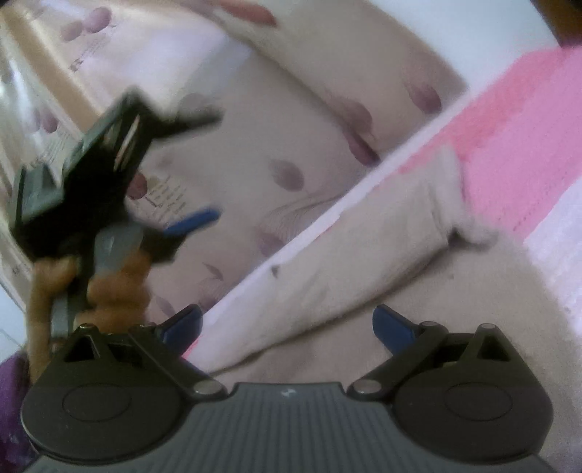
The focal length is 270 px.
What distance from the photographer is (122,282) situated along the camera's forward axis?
0.540 ft

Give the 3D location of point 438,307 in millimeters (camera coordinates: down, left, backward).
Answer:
(41, -91, -141)

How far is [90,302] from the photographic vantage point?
0.479 ft

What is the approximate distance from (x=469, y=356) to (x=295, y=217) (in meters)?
0.495

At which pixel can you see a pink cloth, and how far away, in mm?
[509, 146], 182 mm

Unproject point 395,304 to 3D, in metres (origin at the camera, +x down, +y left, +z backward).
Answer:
(0.045, -0.077, -0.175)

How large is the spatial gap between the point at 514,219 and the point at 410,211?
9.9cm

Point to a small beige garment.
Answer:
(364, 255)

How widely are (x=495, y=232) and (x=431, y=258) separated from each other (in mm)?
53

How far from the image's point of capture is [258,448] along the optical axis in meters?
0.038

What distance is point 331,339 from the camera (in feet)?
0.654

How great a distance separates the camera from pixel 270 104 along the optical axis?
0.453 meters

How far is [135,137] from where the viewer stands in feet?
0.511

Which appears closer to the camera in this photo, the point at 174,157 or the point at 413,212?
the point at 413,212

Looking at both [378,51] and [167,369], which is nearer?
[167,369]

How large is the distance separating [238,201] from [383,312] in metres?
0.468

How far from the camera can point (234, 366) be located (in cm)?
28.7

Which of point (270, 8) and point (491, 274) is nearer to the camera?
point (491, 274)

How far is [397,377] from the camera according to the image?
57 millimetres
